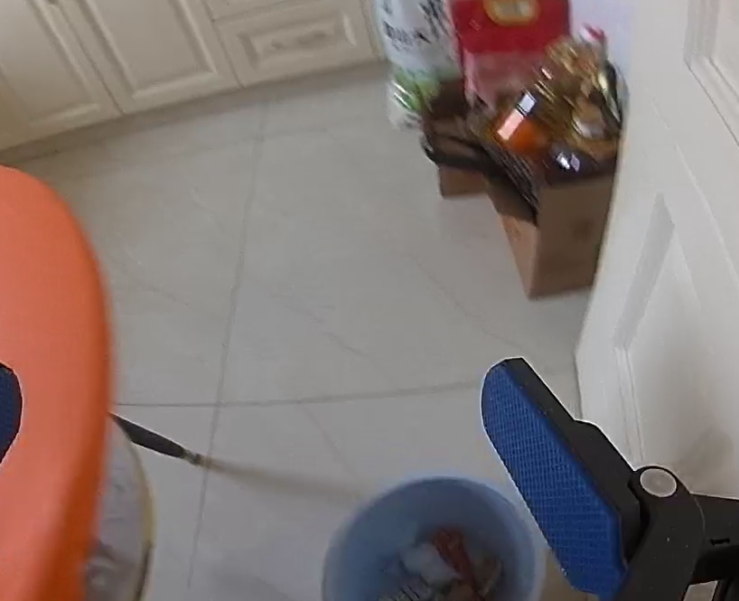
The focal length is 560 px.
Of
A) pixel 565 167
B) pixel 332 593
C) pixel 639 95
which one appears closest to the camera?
pixel 639 95

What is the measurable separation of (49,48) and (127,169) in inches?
16.61

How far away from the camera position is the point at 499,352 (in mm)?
962

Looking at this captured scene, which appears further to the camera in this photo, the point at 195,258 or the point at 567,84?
the point at 195,258

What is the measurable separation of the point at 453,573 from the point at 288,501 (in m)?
0.299

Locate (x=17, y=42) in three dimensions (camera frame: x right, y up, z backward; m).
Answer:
(-0.955, 0.699, -1.191)

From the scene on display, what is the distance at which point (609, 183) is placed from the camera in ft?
2.541

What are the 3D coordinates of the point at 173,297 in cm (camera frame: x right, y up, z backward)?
(-41.3, 0.0, -113.7)

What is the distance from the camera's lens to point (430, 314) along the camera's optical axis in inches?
40.42

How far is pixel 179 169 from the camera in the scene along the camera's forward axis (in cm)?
137.2

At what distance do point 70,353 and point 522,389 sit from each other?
0.225 meters

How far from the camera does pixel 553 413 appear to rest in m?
0.099

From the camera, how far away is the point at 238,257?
1.175m

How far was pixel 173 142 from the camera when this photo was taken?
143.9 centimetres

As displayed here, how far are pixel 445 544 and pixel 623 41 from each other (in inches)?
29.47

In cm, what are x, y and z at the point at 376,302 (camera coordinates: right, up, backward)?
(1.3, -0.4, -105.8)

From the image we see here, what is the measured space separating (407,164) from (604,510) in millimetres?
1209

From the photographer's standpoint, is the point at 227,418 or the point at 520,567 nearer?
the point at 520,567

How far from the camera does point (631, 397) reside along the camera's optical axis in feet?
1.999

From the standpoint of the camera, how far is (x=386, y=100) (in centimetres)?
137.1

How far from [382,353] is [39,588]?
2.741 ft

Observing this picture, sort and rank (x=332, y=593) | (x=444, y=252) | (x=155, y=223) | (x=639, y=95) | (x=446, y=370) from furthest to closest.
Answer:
1. (x=155, y=223)
2. (x=444, y=252)
3. (x=446, y=370)
4. (x=332, y=593)
5. (x=639, y=95)

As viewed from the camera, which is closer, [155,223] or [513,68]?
[513,68]
